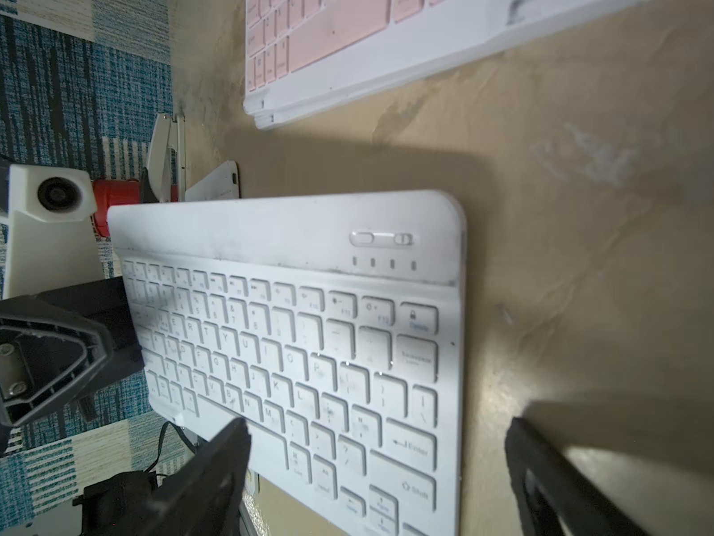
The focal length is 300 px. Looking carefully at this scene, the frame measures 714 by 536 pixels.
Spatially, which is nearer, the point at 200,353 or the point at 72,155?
the point at 200,353

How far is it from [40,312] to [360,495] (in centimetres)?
19.2

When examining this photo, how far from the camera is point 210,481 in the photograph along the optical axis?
76 mm

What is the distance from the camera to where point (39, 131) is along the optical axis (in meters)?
0.531

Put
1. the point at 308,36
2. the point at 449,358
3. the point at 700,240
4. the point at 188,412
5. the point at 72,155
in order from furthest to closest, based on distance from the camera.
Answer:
the point at 72,155, the point at 188,412, the point at 308,36, the point at 449,358, the point at 700,240

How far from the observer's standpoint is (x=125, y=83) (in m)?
0.579

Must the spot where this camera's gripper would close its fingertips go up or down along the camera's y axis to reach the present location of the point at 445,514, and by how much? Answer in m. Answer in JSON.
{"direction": "down", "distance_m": 0.036}

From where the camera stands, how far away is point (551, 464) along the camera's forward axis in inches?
2.77

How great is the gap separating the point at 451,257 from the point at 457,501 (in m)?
0.085

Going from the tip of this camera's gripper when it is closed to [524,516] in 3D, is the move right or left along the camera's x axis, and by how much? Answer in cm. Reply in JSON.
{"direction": "right", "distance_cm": 4.0}

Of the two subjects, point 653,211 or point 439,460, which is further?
point 439,460

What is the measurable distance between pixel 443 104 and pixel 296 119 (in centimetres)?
11.7

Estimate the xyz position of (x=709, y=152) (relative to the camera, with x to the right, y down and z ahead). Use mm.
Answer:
(73, -22, 57)

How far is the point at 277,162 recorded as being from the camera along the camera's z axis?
8.77 inches

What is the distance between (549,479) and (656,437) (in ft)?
0.087

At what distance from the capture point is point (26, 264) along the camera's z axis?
0.209 m

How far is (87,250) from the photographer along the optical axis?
0.761 feet

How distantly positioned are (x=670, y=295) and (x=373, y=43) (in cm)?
12.6

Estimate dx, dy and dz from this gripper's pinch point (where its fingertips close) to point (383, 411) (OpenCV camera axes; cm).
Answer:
(0.3, 0.3, 2.4)

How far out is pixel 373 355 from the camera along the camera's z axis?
0.389 ft

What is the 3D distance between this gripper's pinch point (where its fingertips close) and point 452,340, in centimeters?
3.7

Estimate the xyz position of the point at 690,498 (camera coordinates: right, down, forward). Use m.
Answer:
(0.075, 0.048, 0.062)

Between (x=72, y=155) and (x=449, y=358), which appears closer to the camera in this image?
(x=449, y=358)

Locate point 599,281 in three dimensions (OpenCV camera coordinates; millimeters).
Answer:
(63, 3, 73)

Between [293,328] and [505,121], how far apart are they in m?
0.116

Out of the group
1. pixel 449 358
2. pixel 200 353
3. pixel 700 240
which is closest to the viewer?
pixel 700 240

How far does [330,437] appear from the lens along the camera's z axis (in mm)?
140
